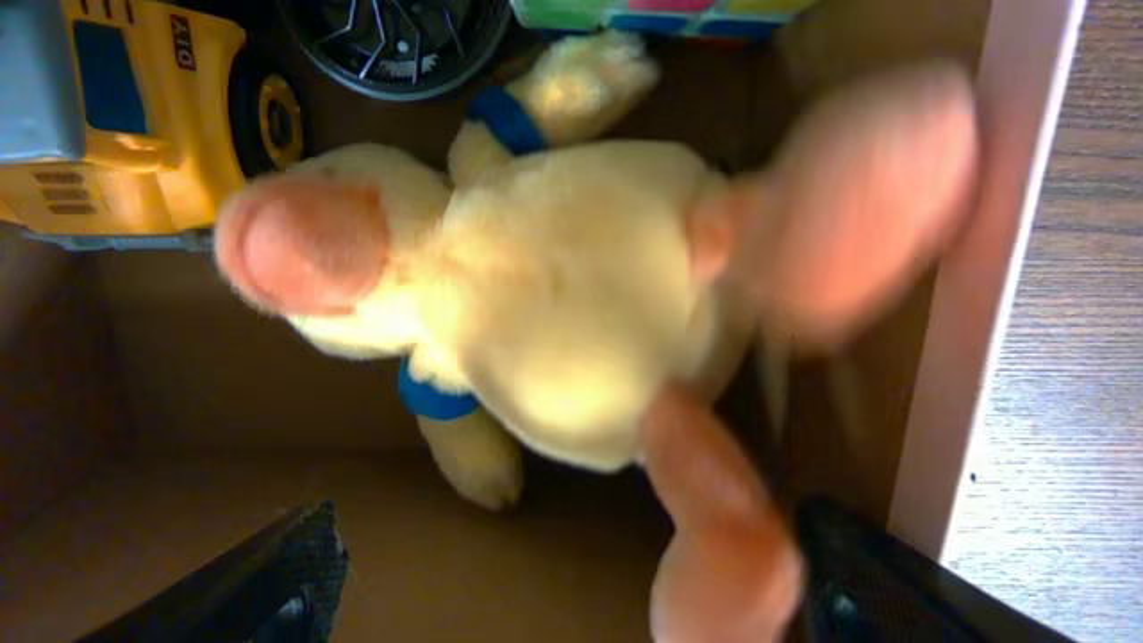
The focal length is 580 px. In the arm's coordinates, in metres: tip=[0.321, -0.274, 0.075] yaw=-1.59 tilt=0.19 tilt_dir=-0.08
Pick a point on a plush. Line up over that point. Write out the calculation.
Plush: at (529, 270)
Where the gripper would land: (567, 363)
Error right in the image ≈ -0.008 m
Error up in the image ≈ 0.040 m
Image right, in the arm's axes = (cos(yaw), sin(yaw)) = (cos(-1.59), sin(-1.59)) = (-0.019, -1.000)
Image up, in the arm's axes = (-sin(yaw), cos(yaw)) = (1.000, -0.019)
Move = error right · image right + error up · image up = -0.008 · (-0.019, -1.000) + 0.040 · (1.000, -0.019) = (0.040, 0.007) m
Goal = tip + move = (0.321, -0.274) + (0.040, 0.007) = (0.361, -0.267) m
Length of the move = √(0.040² + 0.007²) = 0.041 m
Already lined up (within 0.02 m)? 0.041 ≥ 0.02, so no
